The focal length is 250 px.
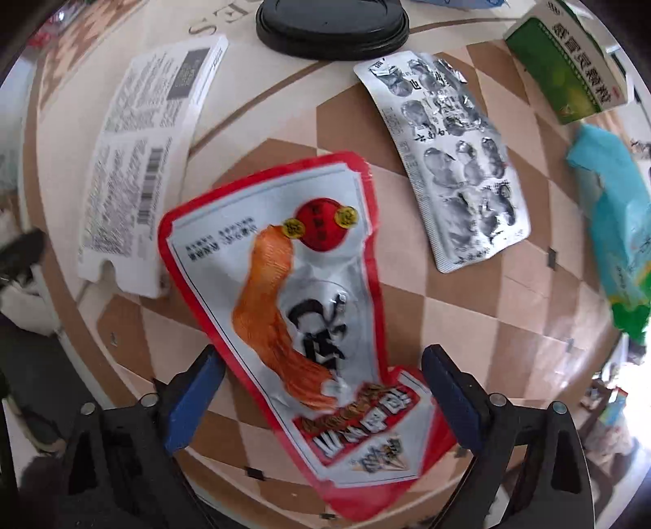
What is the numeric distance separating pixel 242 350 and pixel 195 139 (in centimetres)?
11.0

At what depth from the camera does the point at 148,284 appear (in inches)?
4.69

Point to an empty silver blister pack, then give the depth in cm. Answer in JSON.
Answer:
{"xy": [452, 162], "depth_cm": 10.1}

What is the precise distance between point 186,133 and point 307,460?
0.193 m

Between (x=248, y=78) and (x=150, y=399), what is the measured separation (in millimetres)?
154

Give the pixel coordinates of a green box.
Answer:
(570, 68)

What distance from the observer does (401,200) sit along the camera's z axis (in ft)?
0.362

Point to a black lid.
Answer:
[332, 24]

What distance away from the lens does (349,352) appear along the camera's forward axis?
0.113 meters

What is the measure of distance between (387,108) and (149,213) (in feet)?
0.449

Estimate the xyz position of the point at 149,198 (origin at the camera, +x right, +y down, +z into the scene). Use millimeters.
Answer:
(-97, -44, 111)

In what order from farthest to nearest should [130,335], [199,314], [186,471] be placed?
[186,471] > [130,335] > [199,314]

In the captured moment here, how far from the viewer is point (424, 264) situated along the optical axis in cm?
11.6

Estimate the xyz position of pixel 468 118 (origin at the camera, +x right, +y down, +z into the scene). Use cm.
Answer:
(7.8, -8.6, 9.9)

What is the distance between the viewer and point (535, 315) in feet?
0.395

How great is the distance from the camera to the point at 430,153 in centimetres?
10.1

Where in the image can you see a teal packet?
(618, 227)

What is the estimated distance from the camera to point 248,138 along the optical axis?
0.348 ft

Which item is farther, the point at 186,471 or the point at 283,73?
the point at 186,471

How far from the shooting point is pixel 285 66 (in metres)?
0.098

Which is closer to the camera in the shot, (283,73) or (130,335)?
(283,73)
